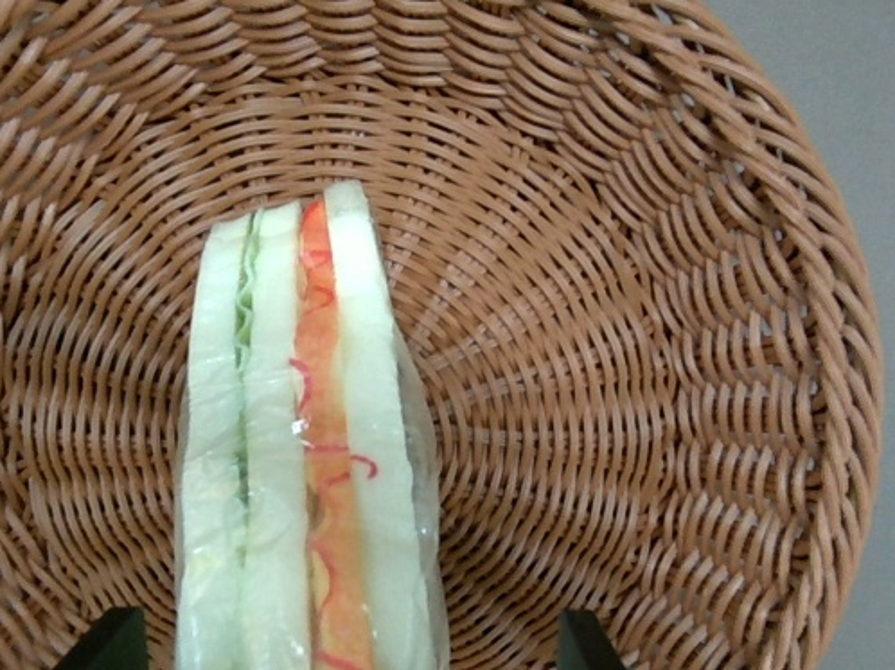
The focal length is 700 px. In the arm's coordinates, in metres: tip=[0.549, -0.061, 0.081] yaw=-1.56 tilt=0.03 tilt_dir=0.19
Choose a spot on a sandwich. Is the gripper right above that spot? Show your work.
Sandwich: pixel (306, 496)
Going straight down, the gripper lands at: (357, 620)
Gap right in the image ≈ -0.008 m
Gap up in the image ≈ 0.037 m
Image right, in the arm's axes = (cos(yaw), sin(yaw)) = (cos(-1.56), sin(-1.56)) = (0.011, -1.000)
Image up, in the arm's axes = (-sin(yaw), cos(yaw)) = (1.000, 0.011)
Move = gap right * image right + gap up * image up = -0.008 * (0.011, -1.000) + 0.037 * (1.000, 0.011) = (0.037, 0.008) m
Target = tip + move = (0.549, -0.061) + (0.037, 0.008) = (0.586, -0.053) m
Distance to move = sqrt(0.037^2 + 0.008^2) = 0.038 m
Lined up (within 0.02 m)? 0.038 >= 0.02, so no
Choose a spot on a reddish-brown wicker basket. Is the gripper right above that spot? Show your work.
Reddish-brown wicker basket: pixel (640, 317)
Going straight down, the gripper lands at: (357, 620)
Gap right in the image ≈ 0.086 m
Gap up in the image ≈ 0.068 m
Image right, in the arm's axes = (cos(yaw), sin(yaw)) = (cos(-1.56), sin(-1.56)) = (0.011, -1.000)
Image up, in the arm's axes = (-sin(yaw), cos(yaw)) = (1.000, 0.011)
Move = gap right * image right + gap up * image up = 0.086 * (0.011, -1.000) + 0.068 * (1.000, 0.011) = (0.069, -0.085) m
Target = tip + move = (0.549, -0.061) + (0.069, -0.085) = (0.618, -0.146) m
Distance to move = sqrt(0.069^2 + (-0.085)^2) = 0.109 m
Lined up (within 0.02 m)? 0.109 >= 0.02, so no
